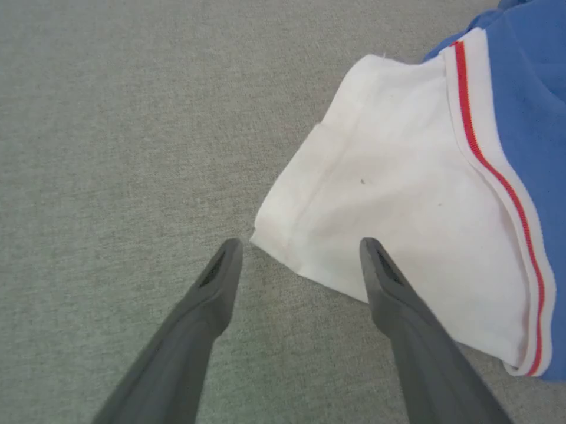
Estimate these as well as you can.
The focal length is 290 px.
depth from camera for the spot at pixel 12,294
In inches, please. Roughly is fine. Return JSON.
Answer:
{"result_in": 5}
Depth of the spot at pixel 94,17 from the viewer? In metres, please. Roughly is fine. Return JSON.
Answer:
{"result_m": 0.21}
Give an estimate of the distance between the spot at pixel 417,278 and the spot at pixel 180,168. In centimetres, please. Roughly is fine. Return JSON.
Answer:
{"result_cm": 12}
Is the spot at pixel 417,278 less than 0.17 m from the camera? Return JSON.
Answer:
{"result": true}
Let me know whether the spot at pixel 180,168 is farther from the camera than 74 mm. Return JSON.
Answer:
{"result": true}
